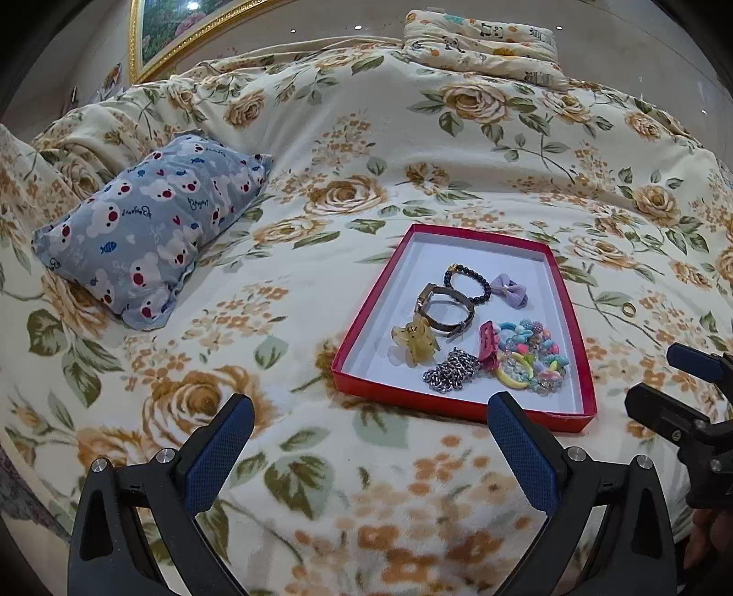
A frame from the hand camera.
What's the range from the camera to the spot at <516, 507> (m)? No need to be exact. 0.12
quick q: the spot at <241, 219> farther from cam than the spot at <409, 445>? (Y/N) Y
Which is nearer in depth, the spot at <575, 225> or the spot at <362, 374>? spot at <362, 374>
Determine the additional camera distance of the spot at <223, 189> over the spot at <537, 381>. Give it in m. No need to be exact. 0.33
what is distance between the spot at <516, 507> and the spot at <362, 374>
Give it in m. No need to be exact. 0.16
